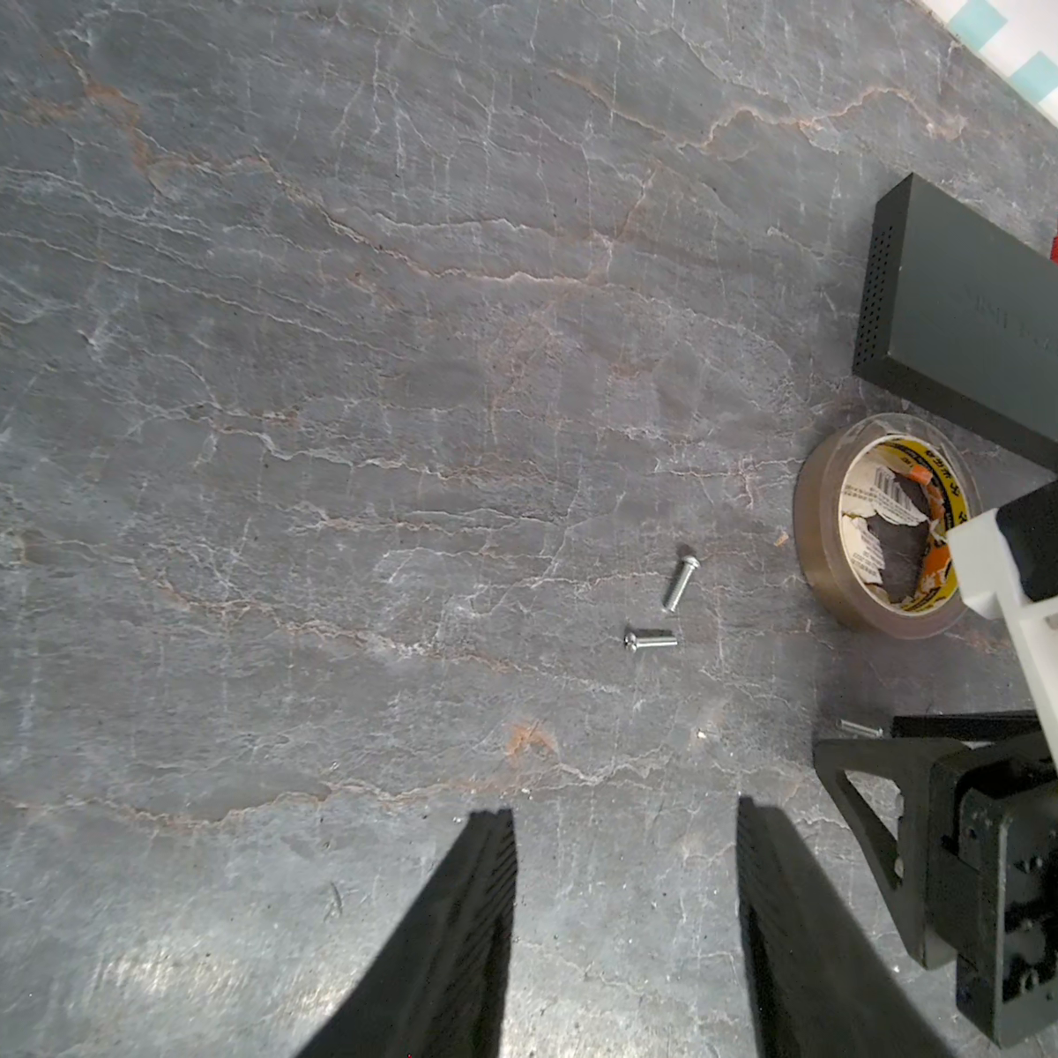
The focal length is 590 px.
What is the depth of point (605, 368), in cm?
25.5
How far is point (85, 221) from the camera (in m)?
0.196
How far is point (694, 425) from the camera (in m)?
0.267
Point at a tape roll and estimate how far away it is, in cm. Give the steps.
Pixel: (894, 443)
Endpoints: (869, 630), (896, 415)
Span in pixels = √((896 - 869)² + (630 - 415)²) = 217 px
Actual span ≈ 9.7 cm
Depth = focal length × actual span / span in pixels = 590 × 9.7 / 217 = 26.4 cm
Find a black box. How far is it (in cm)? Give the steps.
Pixel: (982, 332)
Endpoints: (950, 420), (1034, 249)
Span in pixels = √((1034 - 950)² + (420 - 249)²) = 191 px
Actual span ≈ 10.7 cm
Depth = focal length × actual span / span in pixels = 590 × 10.7 / 191 = 33.1 cm
